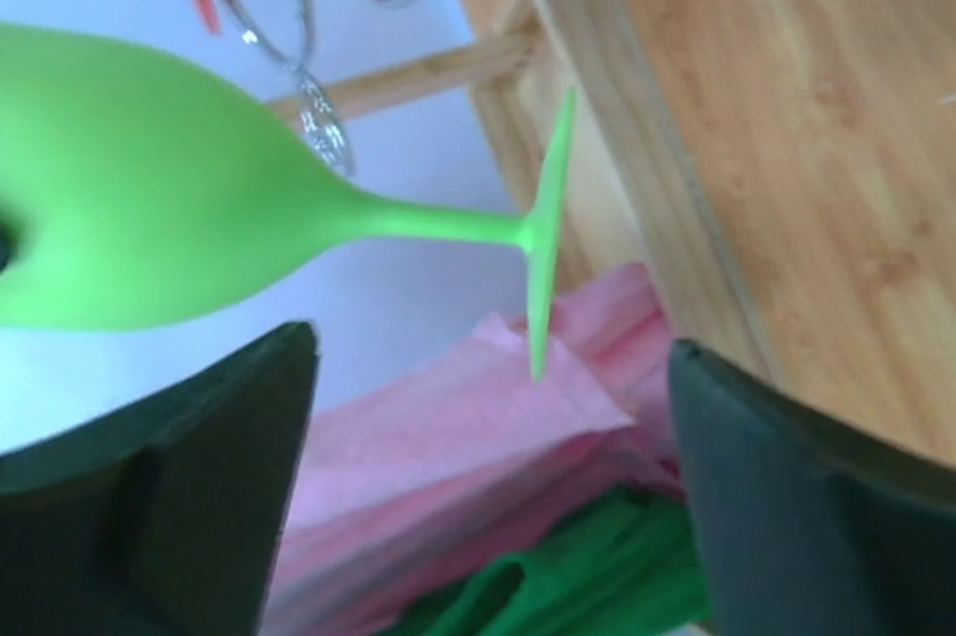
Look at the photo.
1. What distance separates the pink cloth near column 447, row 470 from the camera? Answer in inches. Leave out the unit.
13.7
2. What left-right shift would put the TCP in line with the pink cloth? Answer in inches.
left: 0.9
